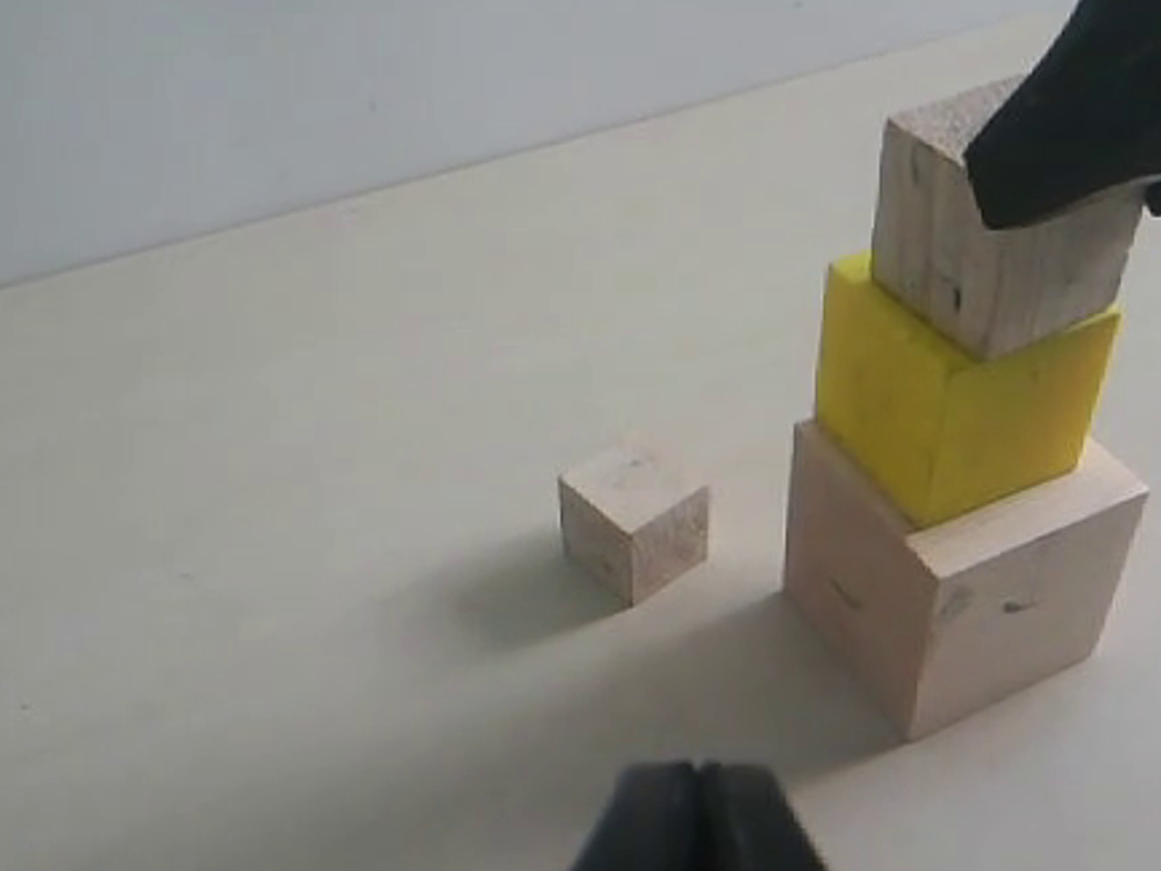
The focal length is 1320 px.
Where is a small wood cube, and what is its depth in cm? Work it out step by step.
Position in the image: (636, 523)
Edges: (575, 470), (690, 566)
Size in the image = sqrt((690 - 575)^2 + (566 - 470)^2) = 150 px
Actual size ≈ 5.5 cm
Distance from the camera = focal length * actual size / size in the image = 1320 * 5.5 / 150 = 48.4 cm
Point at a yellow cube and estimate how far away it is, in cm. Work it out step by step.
Position in the image: (953, 430)
Edges: (818, 374), (1088, 433)
Size in the image = sqrt((1088 - 818)^2 + (433 - 374)^2) = 276 px
Actual size ≈ 8.3 cm
Distance from the camera = focal length * actual size / size in the image = 1320 * 8.3 / 276 = 39.7 cm
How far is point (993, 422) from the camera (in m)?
0.372
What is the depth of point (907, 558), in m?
0.390
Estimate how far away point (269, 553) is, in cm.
49.8
